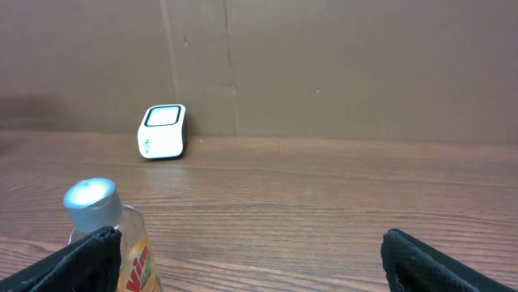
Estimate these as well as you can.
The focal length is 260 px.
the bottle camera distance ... 6.6 in
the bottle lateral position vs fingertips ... 4.1 in left
